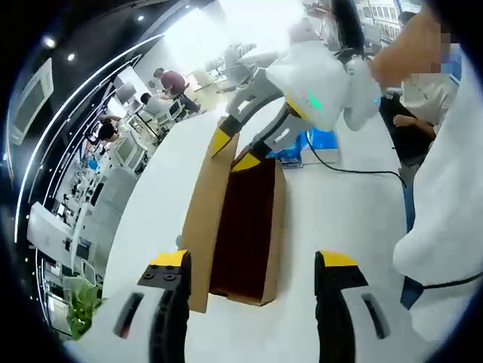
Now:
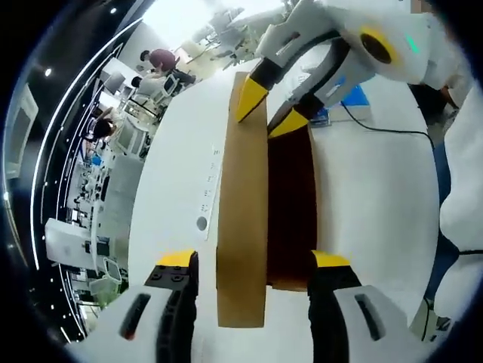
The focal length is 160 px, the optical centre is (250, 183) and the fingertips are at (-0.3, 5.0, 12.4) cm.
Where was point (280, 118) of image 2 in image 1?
[239, 158]
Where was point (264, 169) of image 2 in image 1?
[221, 198]
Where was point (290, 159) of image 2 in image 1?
[256, 193]
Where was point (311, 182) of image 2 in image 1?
[269, 214]
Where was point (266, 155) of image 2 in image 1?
[225, 187]
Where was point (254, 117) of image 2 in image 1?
[223, 155]
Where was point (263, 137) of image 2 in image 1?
[226, 171]
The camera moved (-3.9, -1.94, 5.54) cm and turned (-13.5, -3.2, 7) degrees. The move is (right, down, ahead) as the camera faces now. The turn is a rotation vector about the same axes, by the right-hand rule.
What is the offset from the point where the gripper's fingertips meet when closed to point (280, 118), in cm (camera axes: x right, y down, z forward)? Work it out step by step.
Same point in image 1: (239, 158)
Lens distortion: small
Corrected for the turn = (239, 158) rotated by (13.5, 3.2, -7) degrees = (242, 118)
Parallax in x = 242 - 280 = -38 px
Pixels from centre = 242 - 250 = -8 px
Depth = (focal length · move right - pixels from centre · move ahead) / parallax = (160 · (-3.9) - (-8) · 5.54) / (-38) = (-624 - (-44.32)) / (-38) = -579.68 / (-38) = 15.3 cm
Right of the camera ≈ 3.1 cm
Down from the camera ≈ -6.7 cm
Offset = (right, down, depth) - fingertips = (3.1, -6.7, 15.3) - (-0.3, 5.0, 12.4) = (3.4, -11.7, 2.9) cm
Is that point where the fingertips would close? no
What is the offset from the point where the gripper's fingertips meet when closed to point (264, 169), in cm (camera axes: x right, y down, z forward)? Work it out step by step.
Same point in image 1: (221, 198)
Lens distortion: small
Corrected for the turn = (221, 198) rotated by (13.5, 3.2, -7) degrees = (230, 163)
Parallax in x = 230 - 264 = -34 px
Pixels from centre = 230 - 250 = -20 px
Depth = (focal length · move right - pixels from centre · move ahead) / parallax = (160 · (-3.9) - (-20) · 5.54) / (-34) = (-624 - (-110.8)) / (-34) = -513.2 / (-34) = 15.1 cm
Right of the camera = (x - centre x) · depth / focal length = (264 - 250) · 15.1 / 160 = 1.3 cm
Down from the camera = (y - centre y) · depth / focal length = (169 - 183) · 15.1 / 160 = -1.3 cm
Offset = (right, down, depth) - fingertips = (1.3, -1.3, 15.1) - (-0.3, 5.0, 12.4) = (1.6, -6.3, 2.7) cm
Is that point where the fingertips would close? no
